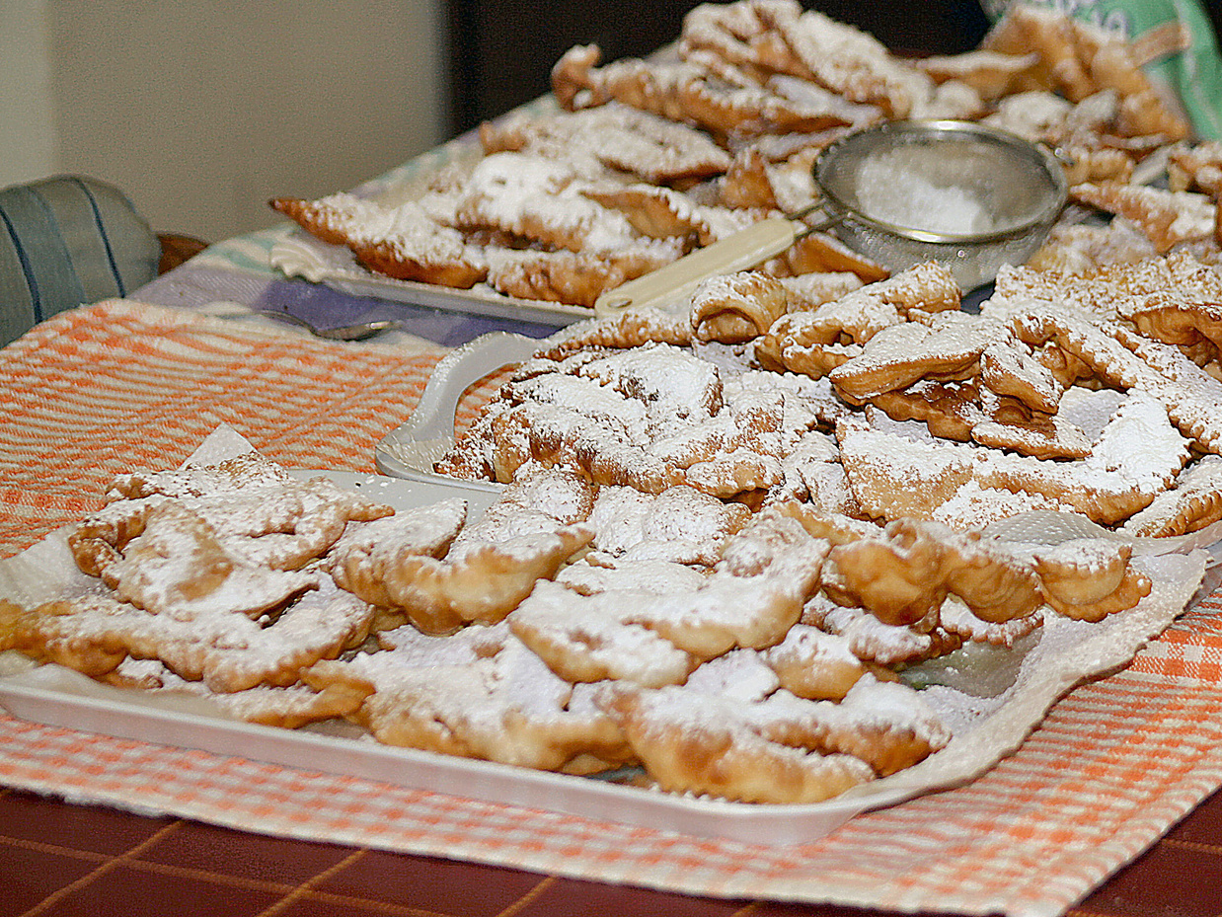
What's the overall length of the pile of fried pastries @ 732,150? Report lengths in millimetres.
approx. 462 mm
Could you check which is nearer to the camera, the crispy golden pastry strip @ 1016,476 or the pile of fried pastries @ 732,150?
the crispy golden pastry strip
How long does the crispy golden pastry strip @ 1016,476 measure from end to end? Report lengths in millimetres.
approx. 121 mm
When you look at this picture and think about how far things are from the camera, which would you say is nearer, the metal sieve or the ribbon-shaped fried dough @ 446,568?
the ribbon-shaped fried dough
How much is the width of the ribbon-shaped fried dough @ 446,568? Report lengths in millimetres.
approx. 43 mm
